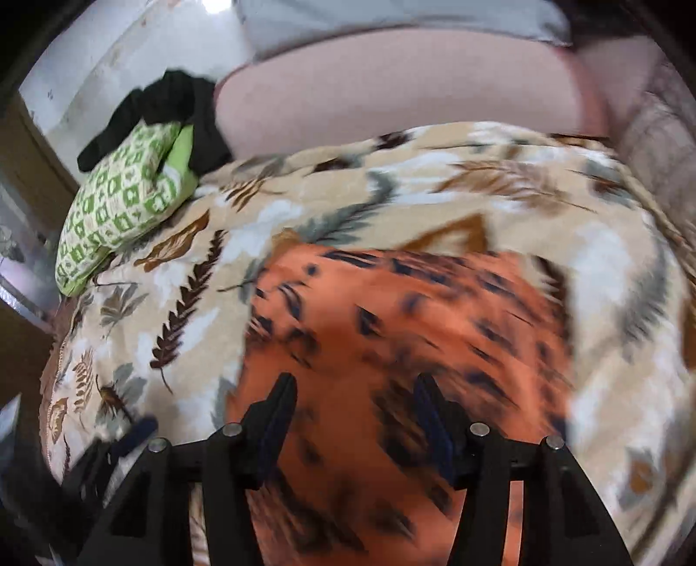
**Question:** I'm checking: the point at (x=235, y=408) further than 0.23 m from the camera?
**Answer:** no

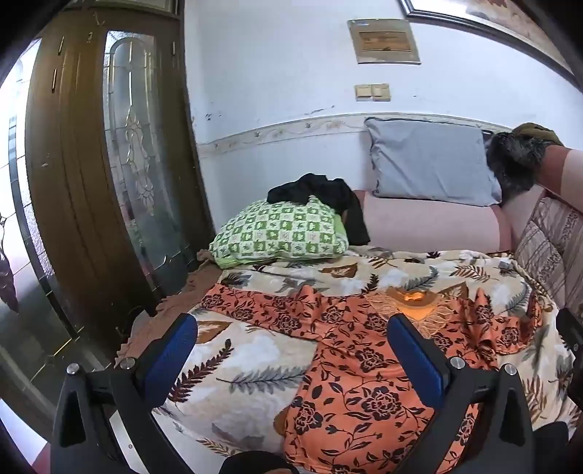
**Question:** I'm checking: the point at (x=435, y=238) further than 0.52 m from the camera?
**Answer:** yes

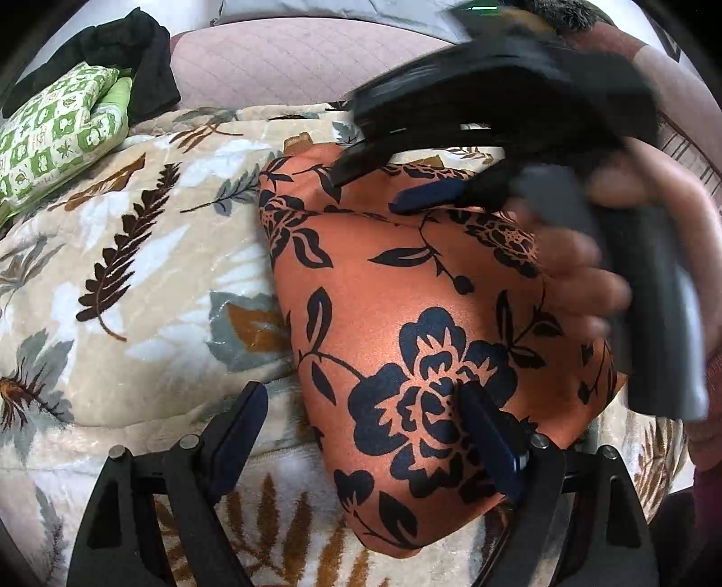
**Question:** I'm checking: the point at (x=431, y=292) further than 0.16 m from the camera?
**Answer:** no

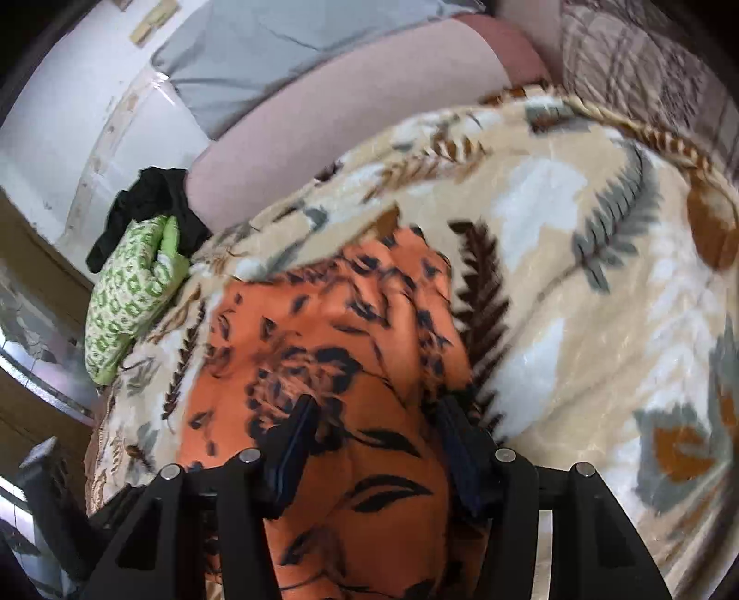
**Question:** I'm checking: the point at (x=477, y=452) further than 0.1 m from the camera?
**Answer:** no

